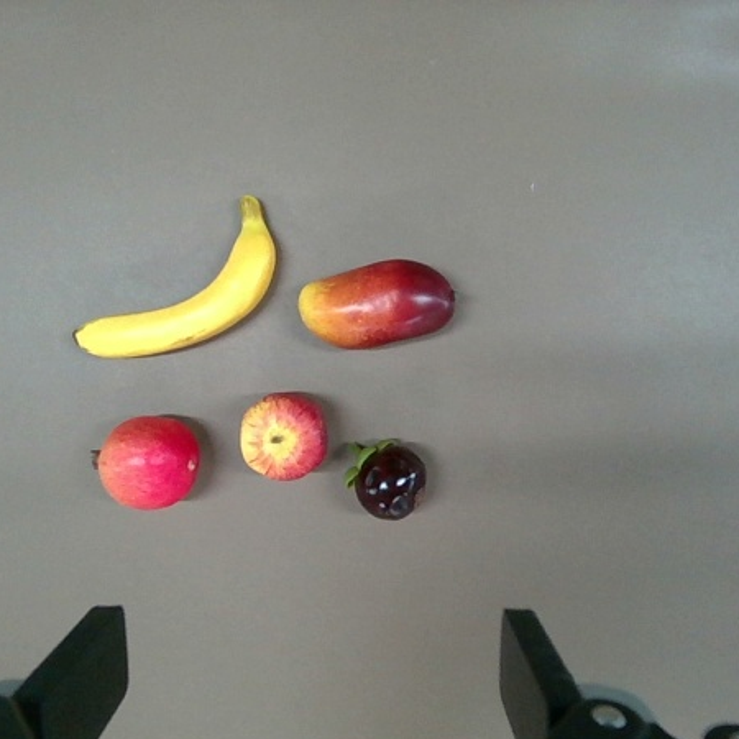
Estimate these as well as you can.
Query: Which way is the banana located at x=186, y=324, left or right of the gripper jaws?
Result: left
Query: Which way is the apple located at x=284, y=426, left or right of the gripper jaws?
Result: left
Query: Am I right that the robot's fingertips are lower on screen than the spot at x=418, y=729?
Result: no
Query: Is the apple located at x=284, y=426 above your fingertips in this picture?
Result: yes
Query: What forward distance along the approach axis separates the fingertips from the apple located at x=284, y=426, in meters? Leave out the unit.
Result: 0.329
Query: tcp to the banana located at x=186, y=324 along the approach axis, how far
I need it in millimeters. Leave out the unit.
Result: 358
